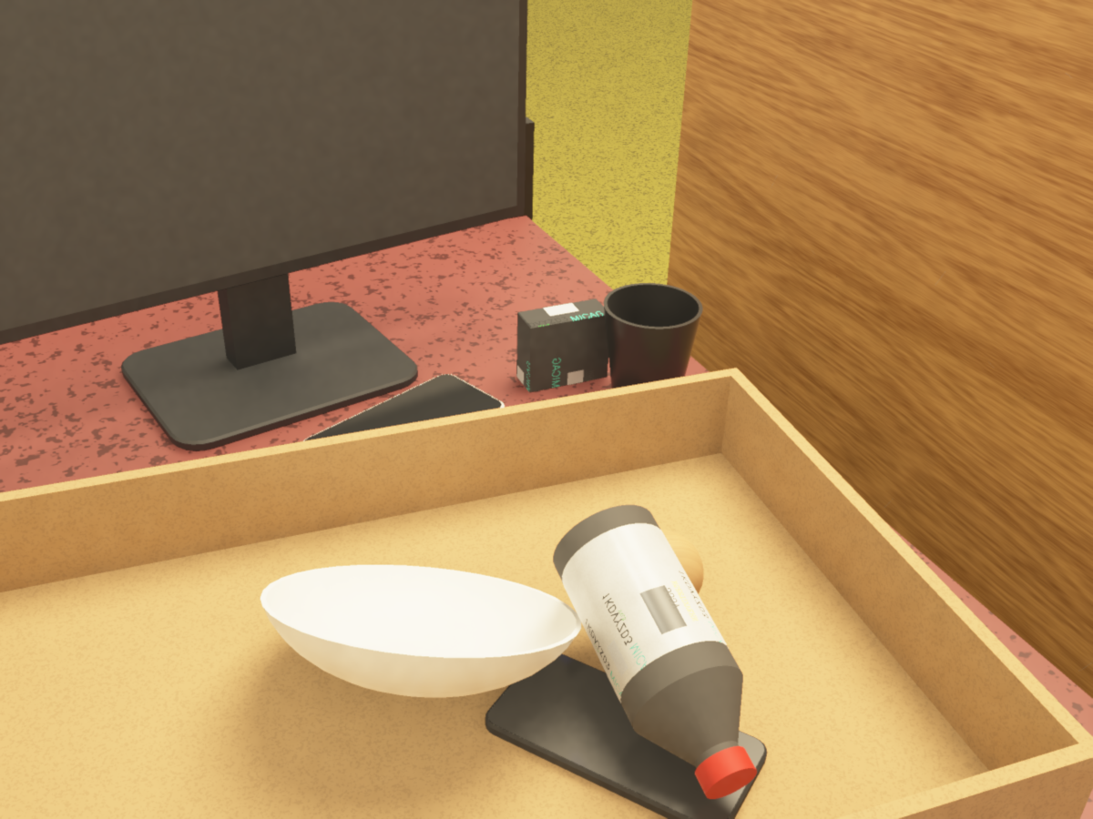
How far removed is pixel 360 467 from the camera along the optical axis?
0.82 m

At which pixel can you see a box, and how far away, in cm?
(561, 345), 99.3 cm

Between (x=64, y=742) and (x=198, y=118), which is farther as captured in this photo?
(x=198, y=118)

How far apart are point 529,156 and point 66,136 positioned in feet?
1.91

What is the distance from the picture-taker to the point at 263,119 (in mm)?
905

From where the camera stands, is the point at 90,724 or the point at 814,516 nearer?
the point at 90,724

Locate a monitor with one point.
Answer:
[246, 180]

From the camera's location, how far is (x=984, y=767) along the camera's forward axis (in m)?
0.67

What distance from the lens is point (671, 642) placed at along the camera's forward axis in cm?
63.3

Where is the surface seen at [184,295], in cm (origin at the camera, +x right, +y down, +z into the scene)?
(-29.0, -9.2, 93.5)

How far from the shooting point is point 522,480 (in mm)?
876

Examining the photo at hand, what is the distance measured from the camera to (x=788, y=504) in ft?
2.76

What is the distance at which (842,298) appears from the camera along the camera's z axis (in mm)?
1180

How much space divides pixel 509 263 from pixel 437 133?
24.4 cm

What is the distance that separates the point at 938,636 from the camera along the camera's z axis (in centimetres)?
69.3

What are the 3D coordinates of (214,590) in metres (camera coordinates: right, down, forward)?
(-0.222, 0.121, 0.780)

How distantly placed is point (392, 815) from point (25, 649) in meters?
0.27

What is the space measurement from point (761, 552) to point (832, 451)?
0.46 metres

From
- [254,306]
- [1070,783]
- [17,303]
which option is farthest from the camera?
[254,306]
